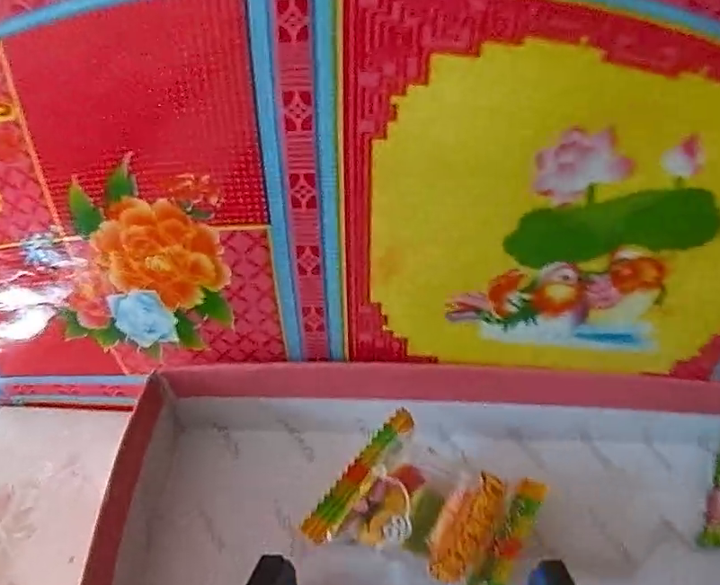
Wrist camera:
camera to pixel column 509, row 251 longer than camera to pixel column 30, row 405? True or false?

false

Of pixel column 249, row 71 and pixel column 412, row 281, which has the smaller depth?

pixel column 249, row 71

What is the distance between the camera and pixel column 171, row 442? Report lengths in inches. A rough figure will do. Don't use digits.

seven inches

Pixel column 611, row 12 — depth? Report lengths in inches. A rough figure will do. Don't use digits.

four inches

Tell me the distance between the camera and pixel column 258, row 311. Report lengths in inches. A rough figure will do. Don't use digits.

six inches

